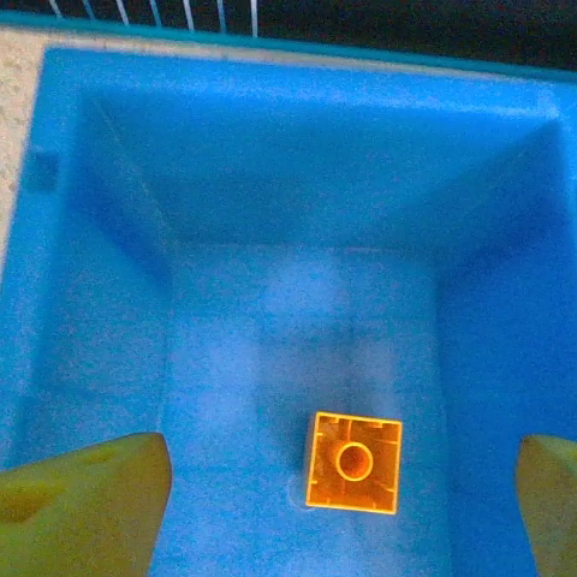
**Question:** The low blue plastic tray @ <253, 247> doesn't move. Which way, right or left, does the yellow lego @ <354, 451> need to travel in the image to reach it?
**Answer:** left

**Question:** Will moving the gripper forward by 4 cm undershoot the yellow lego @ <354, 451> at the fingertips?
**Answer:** yes

